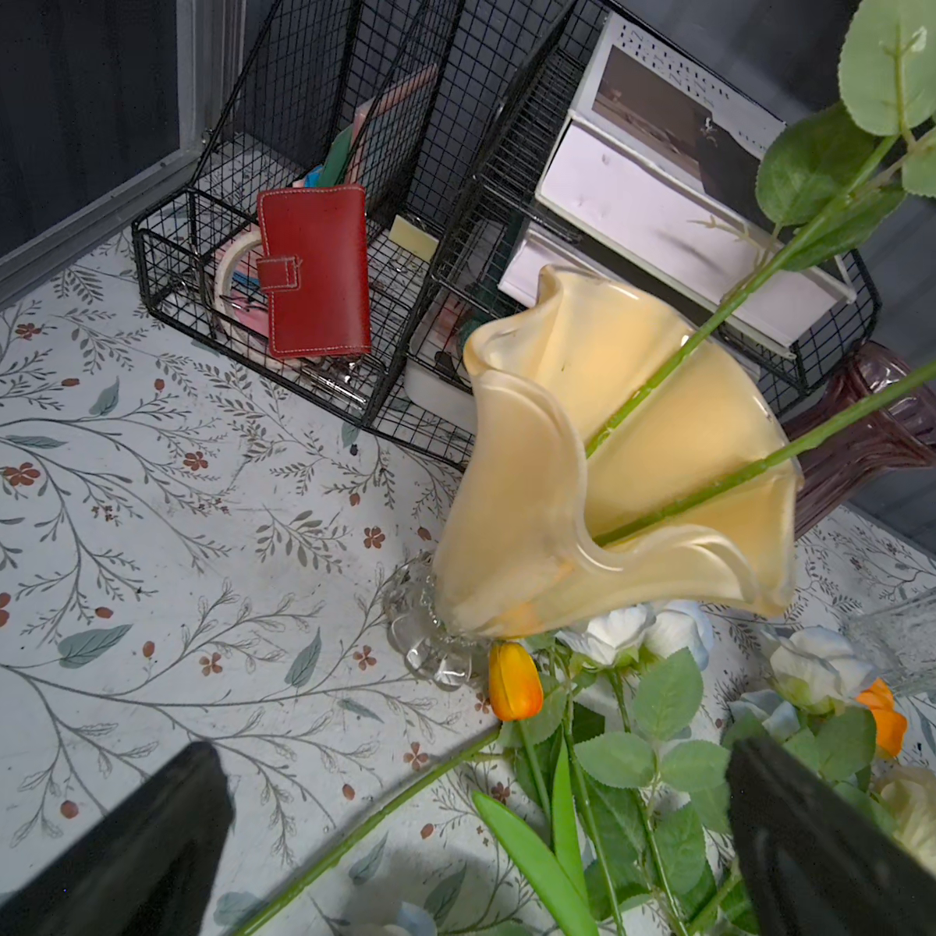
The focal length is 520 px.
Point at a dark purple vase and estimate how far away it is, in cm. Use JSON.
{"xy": [860, 459], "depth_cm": 35.2}
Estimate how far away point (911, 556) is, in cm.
66.4
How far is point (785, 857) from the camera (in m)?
0.079
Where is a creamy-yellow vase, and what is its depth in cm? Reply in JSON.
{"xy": [559, 362], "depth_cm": 24.8}
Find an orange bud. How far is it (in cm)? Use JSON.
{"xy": [512, 668], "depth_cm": 32.7}
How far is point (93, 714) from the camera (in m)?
0.264
